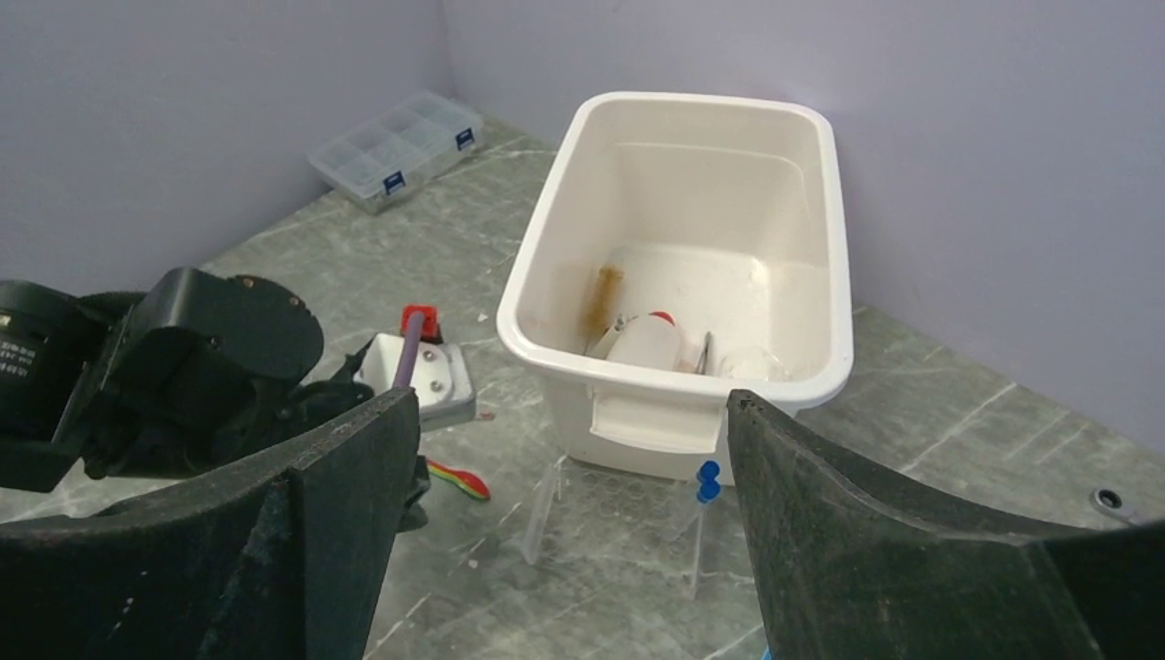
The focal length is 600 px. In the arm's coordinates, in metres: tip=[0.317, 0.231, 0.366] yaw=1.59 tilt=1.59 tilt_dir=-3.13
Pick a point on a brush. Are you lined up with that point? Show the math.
Brush: pixel (602, 300)
Going straight down, the gripper lands: below the picture
Gap right in the picture: about -0.001 m
Gap up in the picture: about 0.323 m
Picture right, in the arm's axes = (cos(yaw), sin(yaw)) = (cos(1.59), sin(1.59)) = (-0.019, 1.000)
Picture up, in the arm's axes = (-sin(yaw), cos(yaw)) = (-1.000, -0.019)
Move = gap right * picture right + gap up * picture up = -0.001 * (-0.019, 1.000) + 0.323 * (-1.000, -0.019) = (-0.323, -0.007) m
Goal = tip + move = (0.317, 0.231) + (-0.323, -0.007) = (-0.006, 0.224) m
Length of the move = sqrt((-0.323)^2 + (-0.007)^2) = 0.323 m
Lined up (within 0.02 m)? 0.323 >= 0.02, so no
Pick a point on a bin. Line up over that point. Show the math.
Bin: pixel (529, 296)
Going straight down, the gripper lands: below the picture
Gap right in the picture: about -0.049 m
Gap up in the picture: about 0.212 m
Picture right, in the arm's axes = (cos(yaw), sin(yaw)) = (cos(1.59), sin(1.59)) = (-0.019, 1.000)
Picture up, in the arm's axes = (-sin(yaw), cos(yaw)) = (-1.000, -0.019)
Move = gap right * picture right + gap up * picture up = -0.049 * (-0.019, 1.000) + 0.212 * (-1.000, -0.019) = (-0.211, -0.053) m
Goal = tip + move = (0.317, 0.231) + (-0.211, -0.053) = (0.106, 0.178) m
Length of the move = sqrt((-0.211)^2 + (-0.053)^2) = 0.218 m
Lined up before moving (within 0.02 m)? 0.218 >= 0.02, so no
